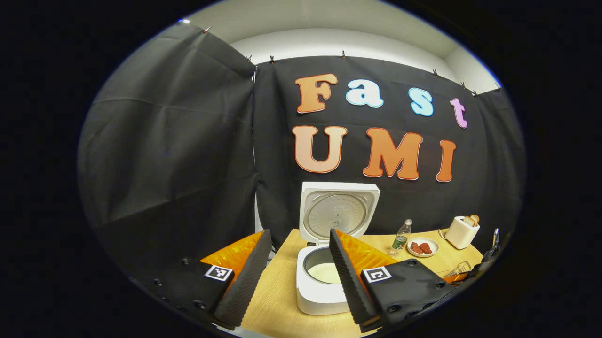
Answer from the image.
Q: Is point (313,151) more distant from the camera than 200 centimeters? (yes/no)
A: no
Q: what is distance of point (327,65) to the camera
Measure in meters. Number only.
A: 0.808
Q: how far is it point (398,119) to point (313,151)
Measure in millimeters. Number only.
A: 590
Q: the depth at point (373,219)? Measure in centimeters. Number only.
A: 80.6
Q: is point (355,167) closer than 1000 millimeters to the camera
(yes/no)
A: yes
